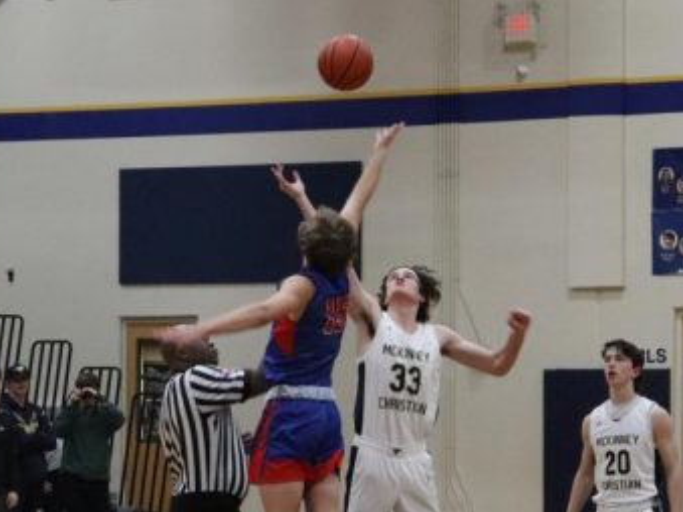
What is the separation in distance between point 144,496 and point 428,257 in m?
4.41

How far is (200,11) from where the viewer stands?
2742 cm

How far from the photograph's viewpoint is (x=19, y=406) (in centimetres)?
2008

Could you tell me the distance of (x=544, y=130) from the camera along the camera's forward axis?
25374 mm

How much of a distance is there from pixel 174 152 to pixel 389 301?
17.0 m

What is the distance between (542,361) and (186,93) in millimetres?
5580

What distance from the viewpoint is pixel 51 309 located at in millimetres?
27994

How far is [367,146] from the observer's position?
86.1 feet

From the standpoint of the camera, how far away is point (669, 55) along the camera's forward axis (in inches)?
973

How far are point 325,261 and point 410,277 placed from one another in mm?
721

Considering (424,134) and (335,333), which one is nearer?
(335,333)

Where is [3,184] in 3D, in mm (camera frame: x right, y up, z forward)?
(-4193, 881, 28312)

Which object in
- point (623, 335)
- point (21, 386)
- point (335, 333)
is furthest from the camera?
point (623, 335)

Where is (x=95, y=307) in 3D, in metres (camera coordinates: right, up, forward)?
(-2.99, -0.63, 27.72)

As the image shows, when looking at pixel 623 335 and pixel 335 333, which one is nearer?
pixel 335 333

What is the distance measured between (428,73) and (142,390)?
5.14 meters

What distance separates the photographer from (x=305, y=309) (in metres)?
9.85

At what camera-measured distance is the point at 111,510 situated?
74.8 feet

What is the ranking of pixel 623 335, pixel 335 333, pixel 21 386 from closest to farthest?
pixel 335 333 < pixel 21 386 < pixel 623 335

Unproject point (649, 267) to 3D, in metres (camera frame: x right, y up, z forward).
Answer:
(3.37, -0.12, 24.72)

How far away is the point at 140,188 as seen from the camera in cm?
2757

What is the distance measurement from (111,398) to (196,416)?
17.4 metres
